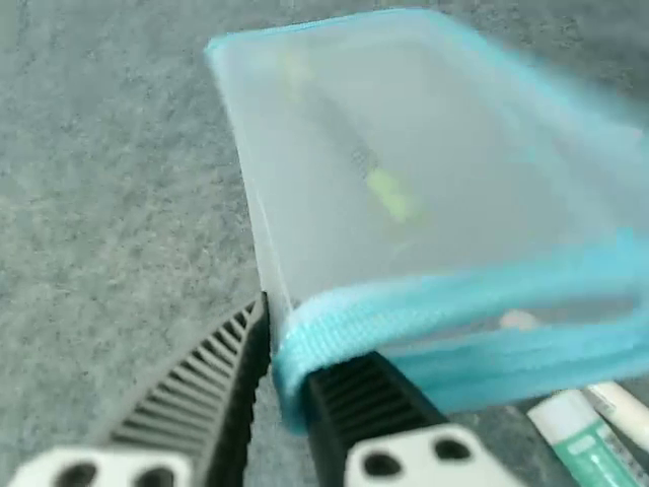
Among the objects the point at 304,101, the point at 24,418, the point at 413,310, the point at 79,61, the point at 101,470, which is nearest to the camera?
the point at 101,470

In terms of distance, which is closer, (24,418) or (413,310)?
(413,310)

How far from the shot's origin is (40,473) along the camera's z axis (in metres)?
0.068

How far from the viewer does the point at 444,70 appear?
228 mm

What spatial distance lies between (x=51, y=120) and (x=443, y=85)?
0.683 ft

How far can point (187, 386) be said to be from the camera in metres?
0.091

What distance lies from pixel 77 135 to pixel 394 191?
0.171 meters

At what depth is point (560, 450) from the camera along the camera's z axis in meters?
0.148

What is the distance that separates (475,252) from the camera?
0.592 ft

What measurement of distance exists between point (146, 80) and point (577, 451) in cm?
26.1

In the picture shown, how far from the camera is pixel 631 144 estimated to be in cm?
19.7

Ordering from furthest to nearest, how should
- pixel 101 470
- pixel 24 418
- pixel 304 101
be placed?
pixel 304 101
pixel 24 418
pixel 101 470

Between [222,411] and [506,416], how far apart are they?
115 mm

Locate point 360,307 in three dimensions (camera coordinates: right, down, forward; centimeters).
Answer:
(0.8, 1.3, 9.9)

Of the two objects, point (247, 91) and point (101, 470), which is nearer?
point (101, 470)

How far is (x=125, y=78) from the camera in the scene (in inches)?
10.12

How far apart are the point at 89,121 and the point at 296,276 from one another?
15.4 centimetres

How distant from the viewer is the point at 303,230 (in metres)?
0.187

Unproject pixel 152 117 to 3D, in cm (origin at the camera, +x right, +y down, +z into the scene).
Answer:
(-9.0, -6.8, 24.2)

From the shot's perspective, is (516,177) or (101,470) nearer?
(101,470)

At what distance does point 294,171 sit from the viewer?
0.660 ft

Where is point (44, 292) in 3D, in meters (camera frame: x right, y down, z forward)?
(-0.125, 0.021, 0.205)

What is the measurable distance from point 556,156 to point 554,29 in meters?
0.076
